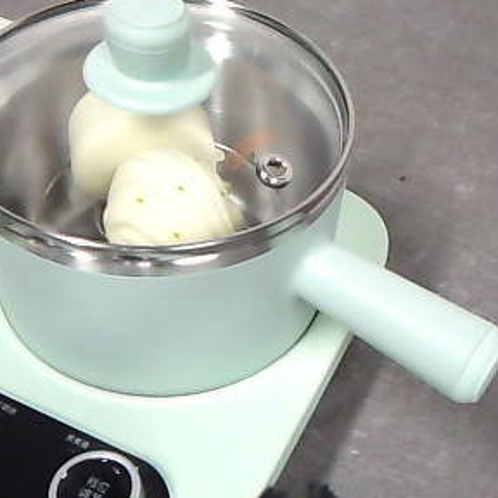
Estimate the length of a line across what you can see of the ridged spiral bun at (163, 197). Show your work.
Physical size ≈ 5.0 cm
Opposite edges: (108, 197), (232, 197)
Size in the image = 232 - 108 = 124 px
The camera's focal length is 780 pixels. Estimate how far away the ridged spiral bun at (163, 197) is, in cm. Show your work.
Distance from the camera = focal length · physical size / size in the image = 780 · 5.0 / 124 = 31.5 cm
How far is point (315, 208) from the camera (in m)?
0.289
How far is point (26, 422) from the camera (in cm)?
31.6
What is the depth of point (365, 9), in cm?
63.4
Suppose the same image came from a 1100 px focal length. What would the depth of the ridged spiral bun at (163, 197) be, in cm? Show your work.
Distance from the camera = focal length · physical size / size in the image = 1100 · 5.0 / 124 = 44.4 cm
